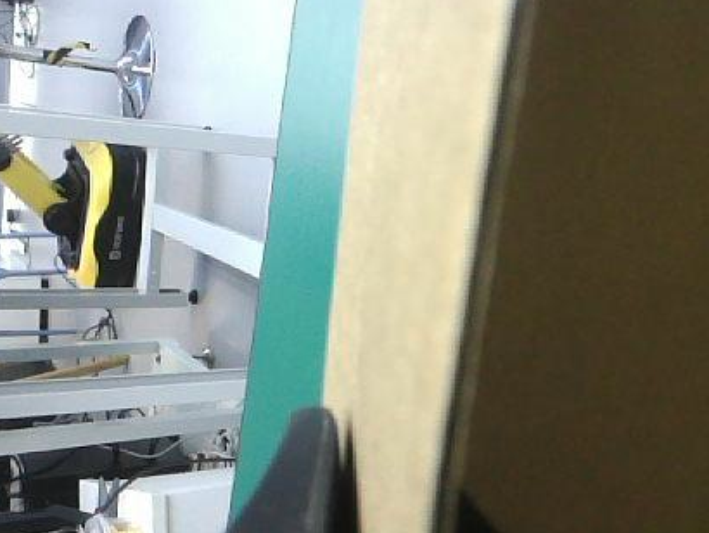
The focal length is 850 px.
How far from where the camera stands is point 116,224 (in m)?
3.12

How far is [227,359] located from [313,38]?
84.26 inches

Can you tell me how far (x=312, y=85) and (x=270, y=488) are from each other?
462 millimetres

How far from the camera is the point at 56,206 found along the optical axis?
10.632 feet

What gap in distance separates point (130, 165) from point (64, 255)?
48.6cm

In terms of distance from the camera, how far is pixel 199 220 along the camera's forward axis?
2.74m

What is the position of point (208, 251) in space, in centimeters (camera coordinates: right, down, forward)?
(-45.2, -4.6, 263.7)

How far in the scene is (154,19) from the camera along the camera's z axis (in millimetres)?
3267

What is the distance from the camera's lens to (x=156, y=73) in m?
3.22

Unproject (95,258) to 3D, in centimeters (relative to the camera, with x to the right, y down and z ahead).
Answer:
(-93.1, -2.9, 307.7)

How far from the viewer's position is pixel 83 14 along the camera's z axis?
159.81 inches

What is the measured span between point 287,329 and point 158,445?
167.8 centimetres

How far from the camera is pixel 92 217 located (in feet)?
10.17

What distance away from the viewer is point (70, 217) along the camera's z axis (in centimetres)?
326.2

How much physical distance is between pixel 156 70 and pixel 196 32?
368 millimetres

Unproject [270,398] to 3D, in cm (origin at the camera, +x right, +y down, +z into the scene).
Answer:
(-5.6, 8.8, 56.8)

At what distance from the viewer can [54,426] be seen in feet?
6.12
